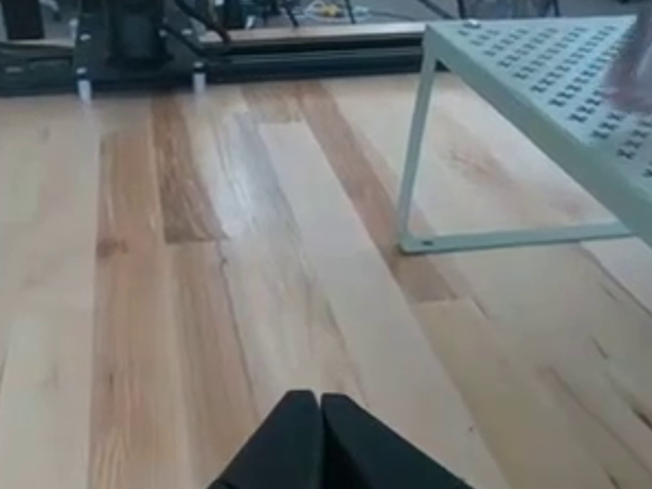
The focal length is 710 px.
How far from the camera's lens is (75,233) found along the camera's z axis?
45.2 cm

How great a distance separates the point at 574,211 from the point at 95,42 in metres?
0.463

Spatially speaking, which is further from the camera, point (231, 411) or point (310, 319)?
point (310, 319)

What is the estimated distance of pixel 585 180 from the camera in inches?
10.27

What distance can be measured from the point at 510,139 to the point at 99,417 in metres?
0.419

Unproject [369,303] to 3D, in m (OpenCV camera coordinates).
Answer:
(0.024, 0.034, 0.404)

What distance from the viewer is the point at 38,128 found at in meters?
0.594

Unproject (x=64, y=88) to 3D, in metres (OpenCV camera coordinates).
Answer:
(-0.247, -0.146, 0.665)

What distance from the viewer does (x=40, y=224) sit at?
458 mm

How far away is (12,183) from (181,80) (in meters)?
0.226

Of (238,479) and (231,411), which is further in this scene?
(231,411)

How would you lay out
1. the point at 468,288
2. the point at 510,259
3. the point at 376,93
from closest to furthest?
1. the point at 468,288
2. the point at 510,259
3. the point at 376,93

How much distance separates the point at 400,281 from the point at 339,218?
0.263 ft

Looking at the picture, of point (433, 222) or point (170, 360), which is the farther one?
point (433, 222)

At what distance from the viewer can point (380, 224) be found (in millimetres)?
480

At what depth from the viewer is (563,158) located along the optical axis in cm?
27.3

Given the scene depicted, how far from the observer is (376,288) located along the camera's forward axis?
0.418 meters

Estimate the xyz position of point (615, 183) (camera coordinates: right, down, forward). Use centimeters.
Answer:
(9.4, -1.9, 24.5)

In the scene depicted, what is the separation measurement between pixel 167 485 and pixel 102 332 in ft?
0.367

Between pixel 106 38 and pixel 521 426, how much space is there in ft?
1.771

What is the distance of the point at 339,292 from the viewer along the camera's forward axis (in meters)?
0.413

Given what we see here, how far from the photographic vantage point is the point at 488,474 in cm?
30.5

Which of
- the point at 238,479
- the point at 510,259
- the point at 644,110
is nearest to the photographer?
the point at 238,479
